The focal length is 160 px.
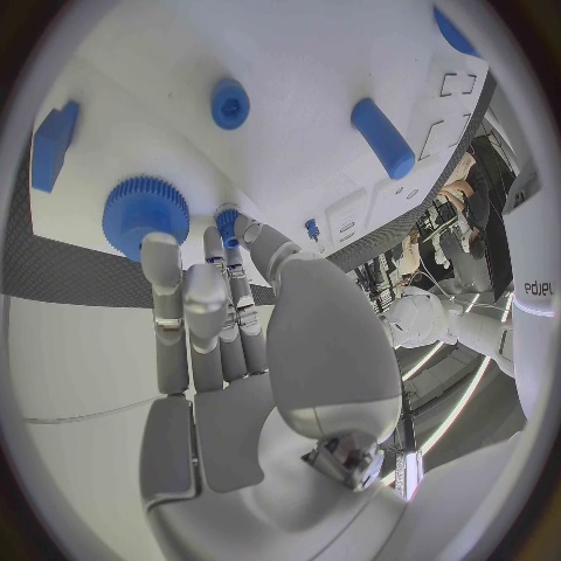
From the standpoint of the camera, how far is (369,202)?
17.6cm

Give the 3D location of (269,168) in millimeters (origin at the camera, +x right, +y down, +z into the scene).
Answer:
(-4, -55, 89)

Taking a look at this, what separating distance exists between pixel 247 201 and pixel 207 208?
3.1cm

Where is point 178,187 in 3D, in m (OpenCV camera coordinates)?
(-0.060, -0.046, 0.081)

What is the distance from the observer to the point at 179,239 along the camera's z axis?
0.099 metres

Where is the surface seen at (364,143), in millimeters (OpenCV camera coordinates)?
(60, -74, 81)

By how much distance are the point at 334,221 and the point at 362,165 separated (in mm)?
71

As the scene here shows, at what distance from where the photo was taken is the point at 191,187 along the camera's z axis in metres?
0.086

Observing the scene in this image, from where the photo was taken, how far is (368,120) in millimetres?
56

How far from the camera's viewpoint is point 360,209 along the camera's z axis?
0.181m

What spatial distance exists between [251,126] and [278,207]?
0.255 ft

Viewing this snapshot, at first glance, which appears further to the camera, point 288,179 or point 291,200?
point 291,200

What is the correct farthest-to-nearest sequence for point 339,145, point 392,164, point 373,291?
1. point 373,291
2. point 339,145
3. point 392,164

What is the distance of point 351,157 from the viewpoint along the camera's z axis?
0.093 metres

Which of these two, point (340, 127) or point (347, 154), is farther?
point (347, 154)

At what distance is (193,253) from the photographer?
14.7cm

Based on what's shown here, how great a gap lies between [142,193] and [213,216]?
2.35 inches

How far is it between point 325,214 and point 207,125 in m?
0.153

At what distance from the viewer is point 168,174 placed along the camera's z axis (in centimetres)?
7.1

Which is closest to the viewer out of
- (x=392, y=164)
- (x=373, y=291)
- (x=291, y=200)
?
(x=392, y=164)

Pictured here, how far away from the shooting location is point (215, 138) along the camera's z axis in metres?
0.059

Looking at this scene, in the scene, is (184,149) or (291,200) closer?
(184,149)

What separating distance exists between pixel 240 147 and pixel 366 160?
115mm
